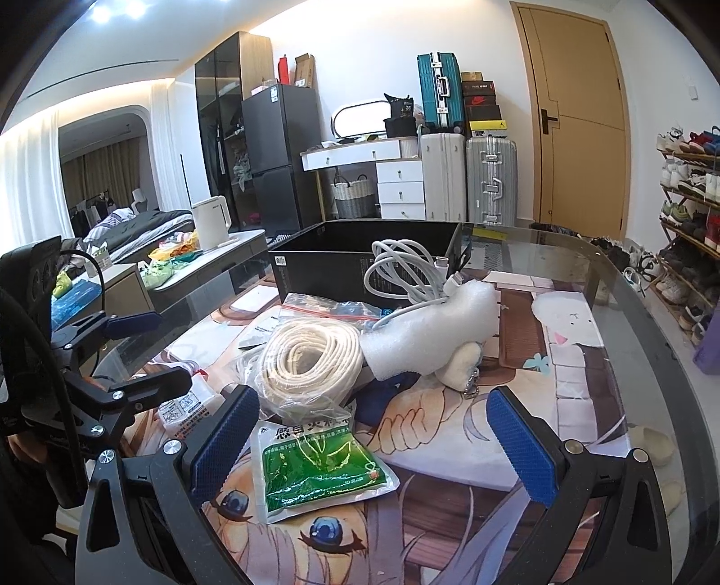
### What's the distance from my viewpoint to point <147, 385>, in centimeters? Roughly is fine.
11 cm

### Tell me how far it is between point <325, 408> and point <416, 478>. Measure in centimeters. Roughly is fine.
6 cm

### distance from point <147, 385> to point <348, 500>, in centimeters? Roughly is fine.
13 cm

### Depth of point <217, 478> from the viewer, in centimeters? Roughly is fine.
6 cm

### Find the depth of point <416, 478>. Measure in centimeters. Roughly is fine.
13 cm

